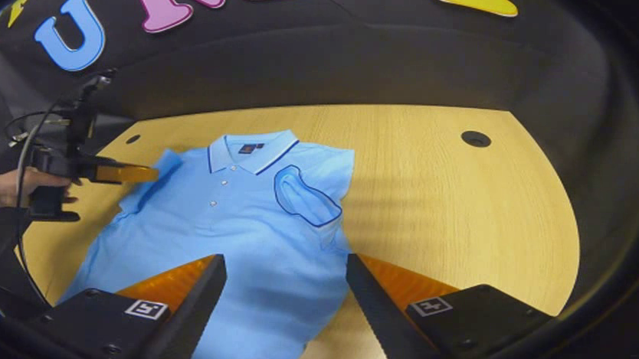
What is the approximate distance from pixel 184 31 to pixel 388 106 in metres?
0.47

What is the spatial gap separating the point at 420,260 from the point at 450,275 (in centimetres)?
4.5

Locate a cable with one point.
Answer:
(21,163)

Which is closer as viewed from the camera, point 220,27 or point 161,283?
point 161,283

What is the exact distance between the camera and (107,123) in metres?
0.57

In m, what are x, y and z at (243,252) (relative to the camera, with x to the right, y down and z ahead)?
(-0.097, 0.111, 0.298)

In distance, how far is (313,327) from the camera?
222 mm

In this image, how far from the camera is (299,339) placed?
8.30 inches

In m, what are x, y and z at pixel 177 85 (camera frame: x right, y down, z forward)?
(-0.349, -0.266, 0.492)

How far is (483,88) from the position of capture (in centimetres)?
41.5

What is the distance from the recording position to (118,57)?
1.219ft

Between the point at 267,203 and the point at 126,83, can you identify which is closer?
the point at 267,203

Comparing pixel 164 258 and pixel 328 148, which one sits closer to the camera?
pixel 164 258

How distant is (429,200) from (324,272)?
0.594 feet

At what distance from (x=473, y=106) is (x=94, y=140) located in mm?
1104

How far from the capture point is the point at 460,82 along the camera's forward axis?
418 millimetres

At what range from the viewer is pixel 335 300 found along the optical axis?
243 millimetres

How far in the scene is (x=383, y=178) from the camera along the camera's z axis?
363mm

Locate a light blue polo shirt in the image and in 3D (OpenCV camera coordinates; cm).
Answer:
(235,220), at (-12.1, 6.9, 33.9)
